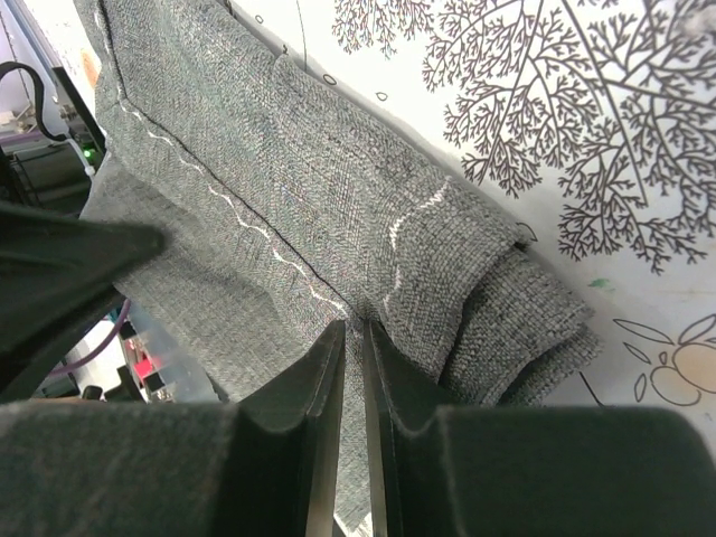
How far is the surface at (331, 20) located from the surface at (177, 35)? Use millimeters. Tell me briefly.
The distance from the surface at (331, 20) to the surface at (177, 35) is 79 millimeters.
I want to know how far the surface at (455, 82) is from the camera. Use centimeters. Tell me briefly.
Along the camera's viewing axis, the surface at (455, 82) is 9.5 centimeters out.
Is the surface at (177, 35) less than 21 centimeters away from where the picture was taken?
Yep
